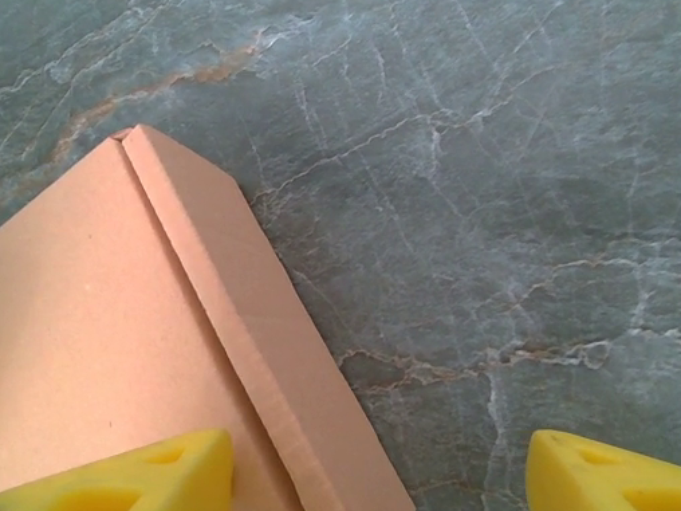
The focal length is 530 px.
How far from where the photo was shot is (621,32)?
120 mm

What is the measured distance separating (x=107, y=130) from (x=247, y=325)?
111mm

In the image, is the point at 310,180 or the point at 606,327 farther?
the point at 310,180

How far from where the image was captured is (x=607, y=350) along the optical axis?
11.1 centimetres

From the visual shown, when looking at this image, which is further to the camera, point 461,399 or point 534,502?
point 461,399

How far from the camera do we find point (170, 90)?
170 mm

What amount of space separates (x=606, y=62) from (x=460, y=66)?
0.035 metres

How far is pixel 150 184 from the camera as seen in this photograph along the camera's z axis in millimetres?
112

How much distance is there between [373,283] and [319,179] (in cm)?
3.3

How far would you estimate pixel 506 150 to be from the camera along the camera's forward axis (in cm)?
12.7

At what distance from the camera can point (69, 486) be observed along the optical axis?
0.074 m

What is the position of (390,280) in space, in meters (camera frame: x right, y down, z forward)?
(0.013, 0.006, 0.133)

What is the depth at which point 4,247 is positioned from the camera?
0.126 m

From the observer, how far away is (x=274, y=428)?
96 mm

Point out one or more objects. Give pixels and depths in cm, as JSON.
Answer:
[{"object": "similar strip", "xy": [262, 356], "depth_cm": 9.9}]

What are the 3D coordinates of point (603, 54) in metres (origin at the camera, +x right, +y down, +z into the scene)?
(0.063, -0.048, 0.121)

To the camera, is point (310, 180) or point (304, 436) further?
point (310, 180)

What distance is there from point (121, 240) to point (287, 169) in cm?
5.2
